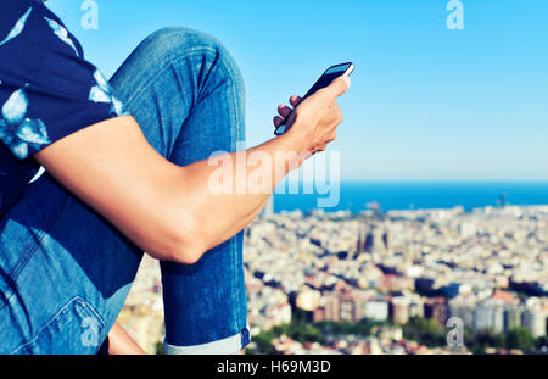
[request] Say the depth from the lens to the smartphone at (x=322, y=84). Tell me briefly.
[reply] I'd say 89.9 centimetres.
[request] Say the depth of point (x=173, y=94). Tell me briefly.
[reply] I'd say 80.3 centimetres.
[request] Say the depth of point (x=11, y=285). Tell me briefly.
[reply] I'd say 72.3 centimetres.
